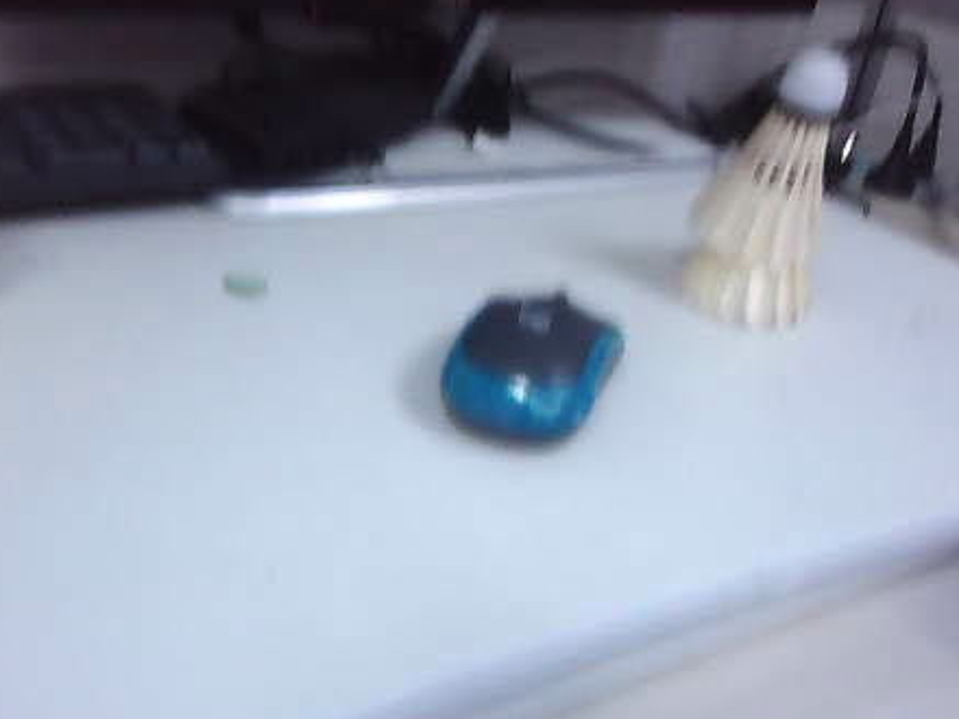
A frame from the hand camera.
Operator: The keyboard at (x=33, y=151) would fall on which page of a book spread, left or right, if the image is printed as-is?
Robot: Left.
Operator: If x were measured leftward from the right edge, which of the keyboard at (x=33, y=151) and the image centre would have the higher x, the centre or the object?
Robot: The object.
